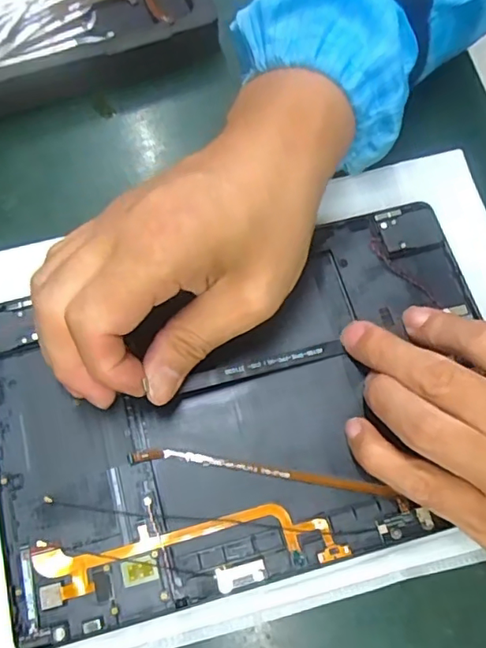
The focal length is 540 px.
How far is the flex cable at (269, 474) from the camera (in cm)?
23.8
